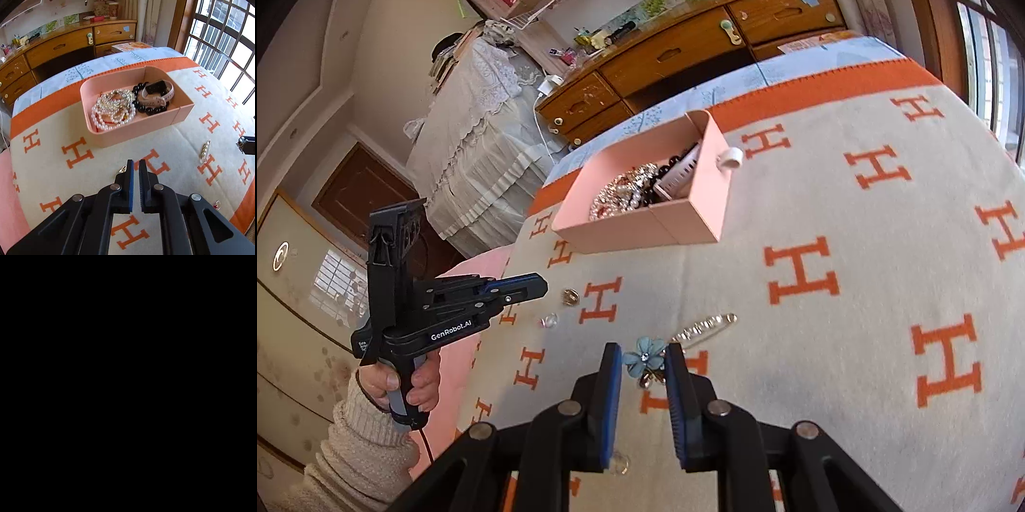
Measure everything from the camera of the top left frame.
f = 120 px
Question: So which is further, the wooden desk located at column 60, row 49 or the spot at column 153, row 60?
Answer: wooden desk located at column 60, row 49

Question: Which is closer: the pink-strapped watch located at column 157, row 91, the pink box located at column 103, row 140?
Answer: pink box

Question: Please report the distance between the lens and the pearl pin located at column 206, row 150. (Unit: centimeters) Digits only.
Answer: 18.5

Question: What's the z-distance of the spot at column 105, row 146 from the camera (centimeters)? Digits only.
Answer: 18.9

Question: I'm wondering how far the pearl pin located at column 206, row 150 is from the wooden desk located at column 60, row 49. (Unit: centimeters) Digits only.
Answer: 93.7

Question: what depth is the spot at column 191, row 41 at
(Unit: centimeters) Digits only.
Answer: 66.8

